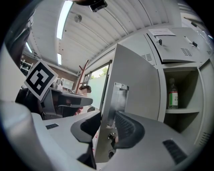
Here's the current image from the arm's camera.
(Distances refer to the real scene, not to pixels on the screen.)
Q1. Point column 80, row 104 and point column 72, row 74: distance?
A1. 15.9 feet

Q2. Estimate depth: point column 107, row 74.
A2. 5.5 feet

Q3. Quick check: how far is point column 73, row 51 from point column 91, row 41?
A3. 3.7 feet

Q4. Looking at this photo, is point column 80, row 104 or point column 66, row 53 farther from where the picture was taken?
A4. Point column 66, row 53

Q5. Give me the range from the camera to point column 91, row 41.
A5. 4.7 feet

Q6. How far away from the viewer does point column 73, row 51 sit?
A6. 6.1 feet

